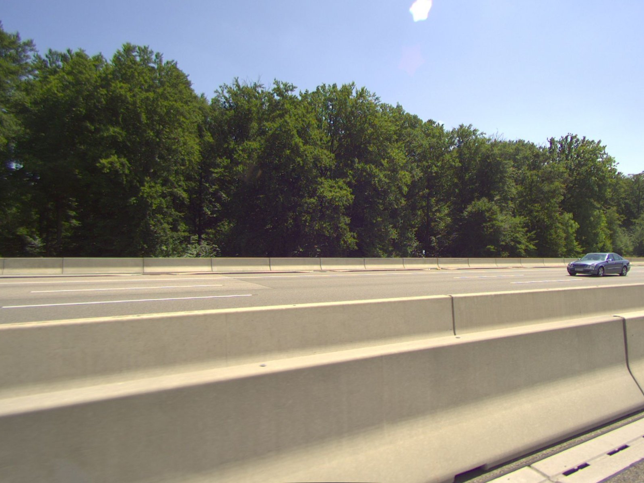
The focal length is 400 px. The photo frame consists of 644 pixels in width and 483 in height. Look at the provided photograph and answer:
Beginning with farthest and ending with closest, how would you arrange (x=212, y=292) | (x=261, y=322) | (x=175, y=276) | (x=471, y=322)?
(x=175, y=276)
(x=212, y=292)
(x=471, y=322)
(x=261, y=322)

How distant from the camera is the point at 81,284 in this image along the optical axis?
48.4ft

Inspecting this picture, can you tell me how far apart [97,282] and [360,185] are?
1644 inches

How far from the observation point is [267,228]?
5591 cm

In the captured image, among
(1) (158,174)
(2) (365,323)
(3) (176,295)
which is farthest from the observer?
(1) (158,174)

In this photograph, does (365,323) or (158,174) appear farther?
(158,174)

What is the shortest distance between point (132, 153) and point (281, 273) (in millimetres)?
29743

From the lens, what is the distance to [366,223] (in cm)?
4693

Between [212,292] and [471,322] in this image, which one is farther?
[212,292]

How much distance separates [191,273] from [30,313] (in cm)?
1325

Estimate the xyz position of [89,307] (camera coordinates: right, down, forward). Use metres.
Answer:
(-5.37, 1.46, 9.33)

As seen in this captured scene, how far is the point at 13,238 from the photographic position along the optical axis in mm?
56085

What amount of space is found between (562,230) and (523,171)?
13.0 meters

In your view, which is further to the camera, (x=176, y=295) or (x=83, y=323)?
(x=176, y=295)

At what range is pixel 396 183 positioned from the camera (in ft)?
172

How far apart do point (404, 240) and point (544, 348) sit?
67.1 m

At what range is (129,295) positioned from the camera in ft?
37.9

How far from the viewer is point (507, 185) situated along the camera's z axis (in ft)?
225

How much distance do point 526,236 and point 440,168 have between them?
18.2m

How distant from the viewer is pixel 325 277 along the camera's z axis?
64.3 ft

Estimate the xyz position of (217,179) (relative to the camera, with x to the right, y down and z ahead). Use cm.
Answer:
(-1309, -752, 5042)

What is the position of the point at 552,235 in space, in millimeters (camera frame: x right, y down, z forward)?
(39504, -973, 66707)

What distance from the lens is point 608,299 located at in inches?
281
